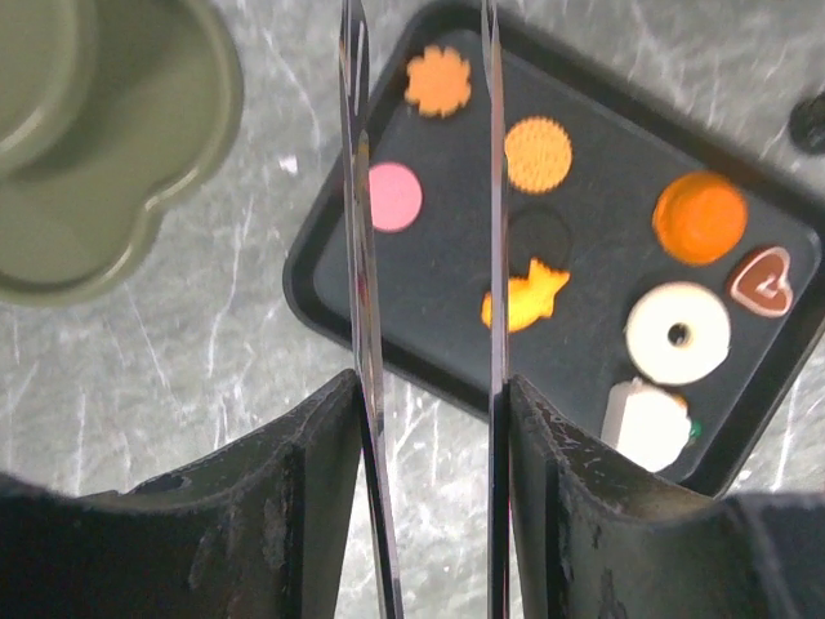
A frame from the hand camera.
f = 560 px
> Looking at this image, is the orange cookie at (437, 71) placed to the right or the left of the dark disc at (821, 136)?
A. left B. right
A. left
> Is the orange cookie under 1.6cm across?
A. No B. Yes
A. No
